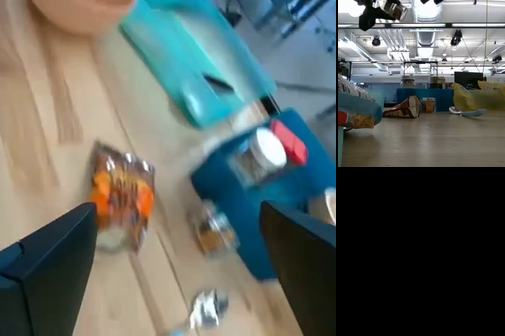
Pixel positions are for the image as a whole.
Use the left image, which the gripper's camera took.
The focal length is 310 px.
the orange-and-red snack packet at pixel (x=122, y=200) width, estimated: 7.1 cm
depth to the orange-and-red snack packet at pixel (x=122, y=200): 30.4 cm
